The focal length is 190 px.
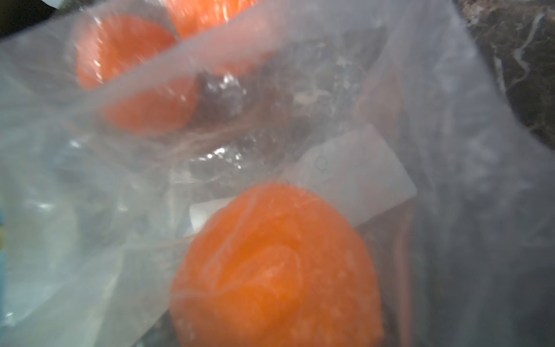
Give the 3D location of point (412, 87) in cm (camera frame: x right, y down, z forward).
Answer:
(9.0, -5.5, 12.6)

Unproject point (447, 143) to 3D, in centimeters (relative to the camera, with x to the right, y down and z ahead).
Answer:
(10.2, -1.9, 11.5)

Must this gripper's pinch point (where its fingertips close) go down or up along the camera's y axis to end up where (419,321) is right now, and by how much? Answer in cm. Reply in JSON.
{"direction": "down", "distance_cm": 2.0}

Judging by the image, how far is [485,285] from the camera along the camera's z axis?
3.87 inches

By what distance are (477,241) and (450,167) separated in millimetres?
38

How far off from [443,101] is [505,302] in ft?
0.34

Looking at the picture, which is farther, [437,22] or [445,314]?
[437,22]

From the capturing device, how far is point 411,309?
4.11 inches

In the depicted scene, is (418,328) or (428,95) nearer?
(418,328)

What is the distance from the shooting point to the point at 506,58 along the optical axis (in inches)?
4.57

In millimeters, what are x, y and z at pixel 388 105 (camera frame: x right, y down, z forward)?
(74, -44, 127)

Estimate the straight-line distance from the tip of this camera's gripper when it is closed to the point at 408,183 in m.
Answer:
0.10

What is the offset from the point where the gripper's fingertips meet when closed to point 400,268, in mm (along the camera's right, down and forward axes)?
(70, -3, 14)

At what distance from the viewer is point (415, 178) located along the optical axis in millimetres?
116

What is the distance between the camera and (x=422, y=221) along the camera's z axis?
0.11 m

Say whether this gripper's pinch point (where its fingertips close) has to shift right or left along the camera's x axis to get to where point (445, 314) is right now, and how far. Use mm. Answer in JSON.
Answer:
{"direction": "right", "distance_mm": 88}

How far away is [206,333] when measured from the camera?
0.06 m

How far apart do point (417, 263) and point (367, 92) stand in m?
0.10

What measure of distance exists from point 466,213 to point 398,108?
0.07m

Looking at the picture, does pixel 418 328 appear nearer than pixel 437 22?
Yes

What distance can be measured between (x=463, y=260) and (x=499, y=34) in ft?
0.43

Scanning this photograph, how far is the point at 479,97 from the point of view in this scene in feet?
0.38

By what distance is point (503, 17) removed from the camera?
0.12m

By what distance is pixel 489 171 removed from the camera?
0.351 feet

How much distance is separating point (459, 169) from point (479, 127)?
1.03 inches
